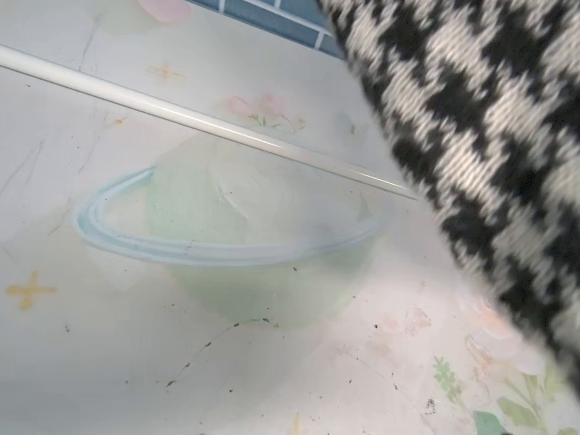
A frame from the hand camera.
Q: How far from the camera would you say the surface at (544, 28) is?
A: Roughly 8.0 centimeters.
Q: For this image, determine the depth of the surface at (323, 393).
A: 24.5 centimeters, roughly.
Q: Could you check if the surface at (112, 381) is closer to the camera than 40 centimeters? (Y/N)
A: Y
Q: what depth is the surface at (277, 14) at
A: About 47.3 centimeters from the camera.
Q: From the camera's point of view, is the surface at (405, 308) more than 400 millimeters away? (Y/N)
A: N
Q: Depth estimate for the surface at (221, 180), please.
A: Somewhere near 32.0 centimeters.
